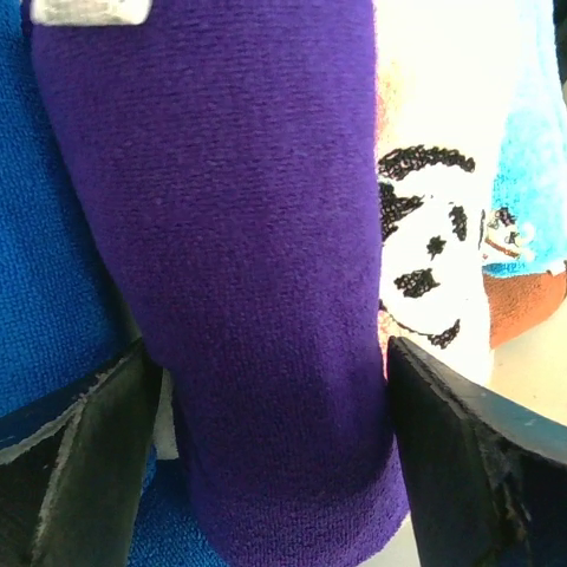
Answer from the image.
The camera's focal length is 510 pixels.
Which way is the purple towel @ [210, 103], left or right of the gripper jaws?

Left.

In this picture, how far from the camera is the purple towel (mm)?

92 mm.

